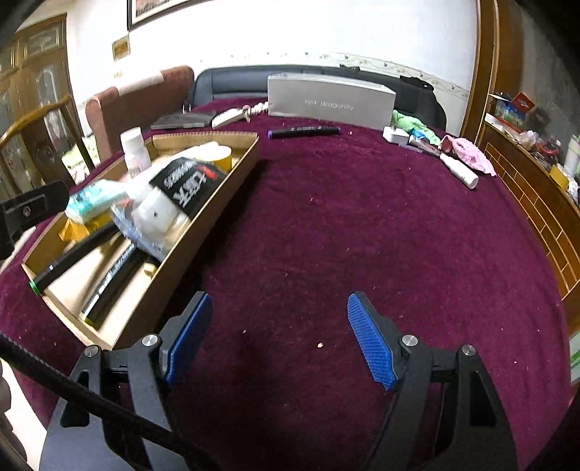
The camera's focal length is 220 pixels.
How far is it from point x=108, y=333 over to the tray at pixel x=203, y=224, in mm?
124
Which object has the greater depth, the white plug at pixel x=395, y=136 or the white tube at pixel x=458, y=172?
white plug
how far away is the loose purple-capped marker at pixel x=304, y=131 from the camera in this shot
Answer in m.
0.369
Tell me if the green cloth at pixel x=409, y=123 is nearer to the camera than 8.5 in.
no
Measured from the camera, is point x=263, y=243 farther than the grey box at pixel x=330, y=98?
no
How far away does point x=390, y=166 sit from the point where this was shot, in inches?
12.1
